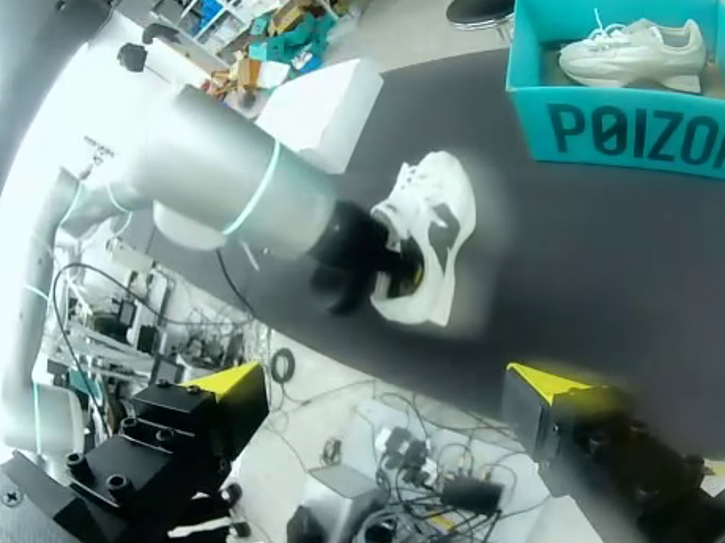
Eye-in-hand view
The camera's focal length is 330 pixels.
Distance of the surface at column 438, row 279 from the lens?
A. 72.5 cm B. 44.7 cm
B.
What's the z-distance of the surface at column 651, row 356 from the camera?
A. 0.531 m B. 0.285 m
B.
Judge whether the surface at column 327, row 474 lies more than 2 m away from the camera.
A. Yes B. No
B.
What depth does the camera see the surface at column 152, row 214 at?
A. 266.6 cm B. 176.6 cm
B.
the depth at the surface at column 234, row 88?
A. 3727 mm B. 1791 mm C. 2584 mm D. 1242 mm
A.
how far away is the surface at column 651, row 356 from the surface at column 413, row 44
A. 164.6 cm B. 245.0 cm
B.
